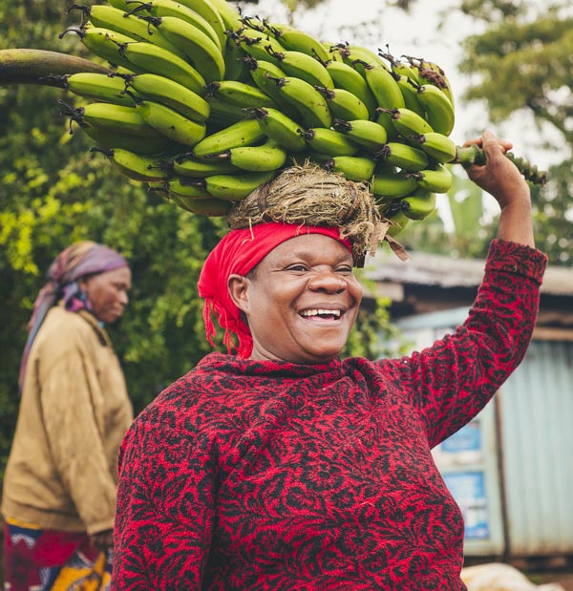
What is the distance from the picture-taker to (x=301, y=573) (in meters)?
1.80

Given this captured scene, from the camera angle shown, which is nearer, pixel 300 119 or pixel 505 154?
pixel 300 119

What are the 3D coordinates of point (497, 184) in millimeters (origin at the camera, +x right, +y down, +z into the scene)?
(676, -356, 2504)

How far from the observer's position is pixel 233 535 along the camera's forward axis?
1.83 m

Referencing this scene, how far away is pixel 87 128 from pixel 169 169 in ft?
0.80

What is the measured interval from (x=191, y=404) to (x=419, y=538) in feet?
2.12

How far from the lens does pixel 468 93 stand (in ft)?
57.3

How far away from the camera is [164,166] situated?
2098mm

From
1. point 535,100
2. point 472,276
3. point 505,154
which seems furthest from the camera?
point 535,100

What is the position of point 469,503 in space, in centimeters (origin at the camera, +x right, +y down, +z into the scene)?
(194, 220, 825)

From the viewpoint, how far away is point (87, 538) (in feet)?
12.6

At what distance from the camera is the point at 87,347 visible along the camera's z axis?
399 cm

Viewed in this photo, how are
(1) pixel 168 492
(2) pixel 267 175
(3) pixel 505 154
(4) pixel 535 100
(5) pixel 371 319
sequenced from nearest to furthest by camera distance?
(1) pixel 168 492 < (2) pixel 267 175 < (3) pixel 505 154 < (5) pixel 371 319 < (4) pixel 535 100

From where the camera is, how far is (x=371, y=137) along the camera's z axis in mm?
2127

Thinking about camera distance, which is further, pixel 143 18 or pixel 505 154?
pixel 505 154

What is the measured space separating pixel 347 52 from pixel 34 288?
164 inches

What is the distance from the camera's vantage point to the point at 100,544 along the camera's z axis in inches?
143

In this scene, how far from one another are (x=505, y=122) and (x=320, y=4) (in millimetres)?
14113

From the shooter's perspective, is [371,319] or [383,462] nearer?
[383,462]

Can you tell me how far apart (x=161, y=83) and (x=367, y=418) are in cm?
101

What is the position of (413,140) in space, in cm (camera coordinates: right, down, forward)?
(35, -43, 218)

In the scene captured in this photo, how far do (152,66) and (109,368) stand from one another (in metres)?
2.37

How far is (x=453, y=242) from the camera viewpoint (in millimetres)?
18391
